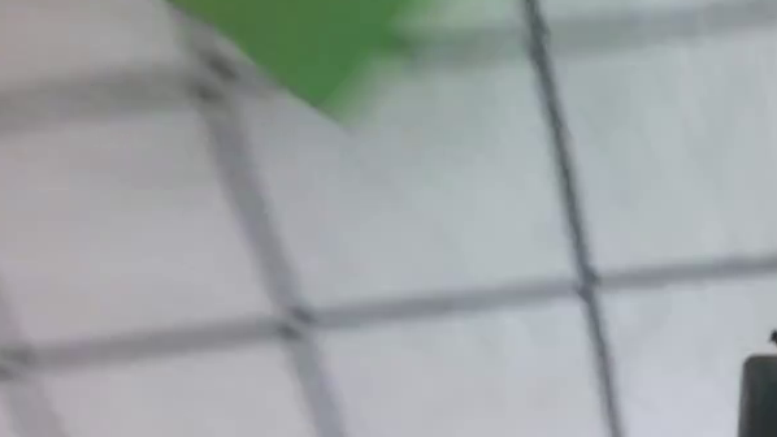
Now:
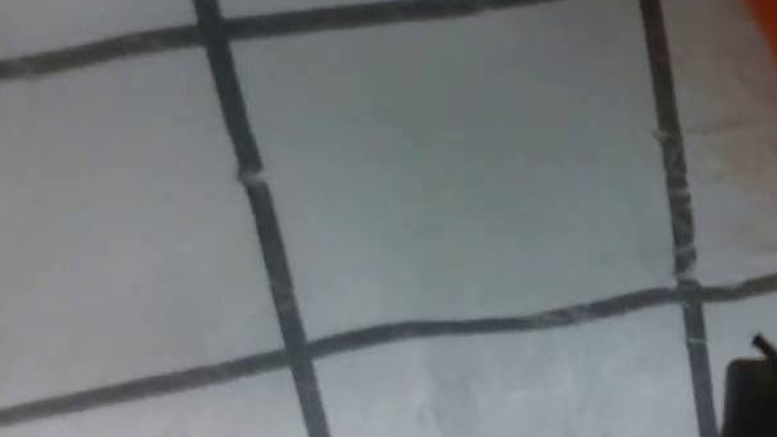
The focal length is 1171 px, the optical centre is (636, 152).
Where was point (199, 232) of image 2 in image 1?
out of view
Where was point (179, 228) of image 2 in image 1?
out of view
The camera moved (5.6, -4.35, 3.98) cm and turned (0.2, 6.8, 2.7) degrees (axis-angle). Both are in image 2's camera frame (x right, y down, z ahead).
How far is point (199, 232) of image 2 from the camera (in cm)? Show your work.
In image 1: out of view, so can't triangulate
Estimated depth ≈ 13.8 cm
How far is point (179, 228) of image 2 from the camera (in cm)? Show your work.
In image 1: out of view, so can't triangulate
Estimated depth ≈ 13.8 cm
